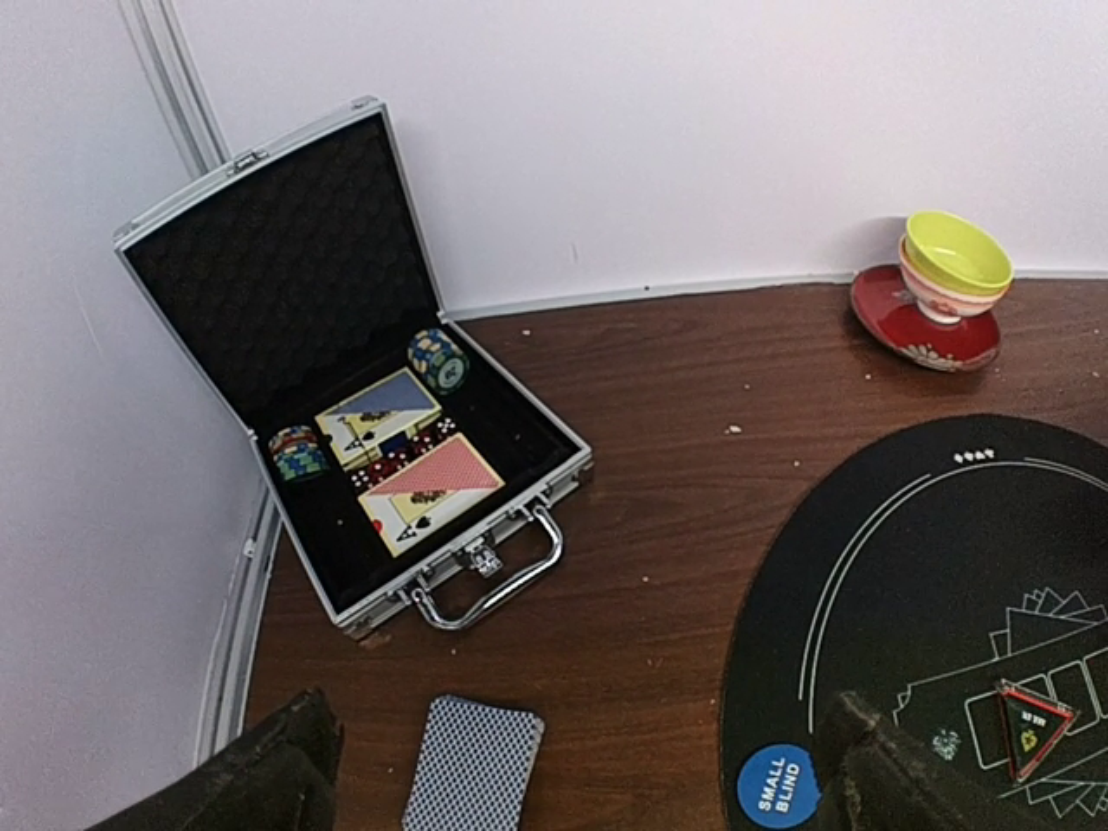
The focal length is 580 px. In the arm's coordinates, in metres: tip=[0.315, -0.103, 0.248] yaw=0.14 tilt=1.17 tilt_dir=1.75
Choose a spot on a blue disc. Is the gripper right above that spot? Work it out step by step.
Blue disc: at (779, 792)
Spot straight below the gripper: (614, 825)
Error right in the picture ≈ 0.091 m
Error up in the picture ≈ 0.011 m
Picture right, in the arm's axes = (cos(yaw), sin(yaw)) = (cos(0.14), sin(0.14)) = (0.990, 0.140)
Picture up, in the arm's axes = (-sin(yaw), cos(yaw)) = (-0.140, 0.990)
Move = error right * picture right + error up * picture up = 0.091 * (0.990, 0.140) + 0.011 * (-0.140, 0.990) = (0.089, 0.024) m
Target = tip + move = (0.315, -0.103) + (0.089, 0.024) = (0.404, -0.079) m
Distance to move = sqrt(0.089^2 + 0.024^2) = 0.092 m
Lined up (within 0.02 m)? 0.092 >= 0.02, so no
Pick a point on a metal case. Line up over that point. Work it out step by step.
Metal case: at (471, 549)
Spot straight below the gripper: (614, 825)
Error right in the picture ≈ -0.086 m
Error up in the picture ≈ 0.166 m
Picture right, in the arm's axes = (cos(yaw), sin(yaw)) = (cos(0.14), sin(0.14)) = (0.990, 0.140)
Picture up, in the arm's axes = (-sin(yaw), cos(yaw)) = (-0.140, 0.990)
Move = error right * picture right + error up * picture up = -0.086 * (0.990, 0.140) + 0.166 * (-0.140, 0.990) = (-0.108, 0.152) m
Target = tip + move = (0.315, -0.103) + (-0.108, 0.152) = (0.207, 0.049) m
Distance to move = sqrt((-0.108)^2 + 0.152^2) = 0.186 m
Lined up already (within 0.02 m)? 0.186 >= 0.02, so no
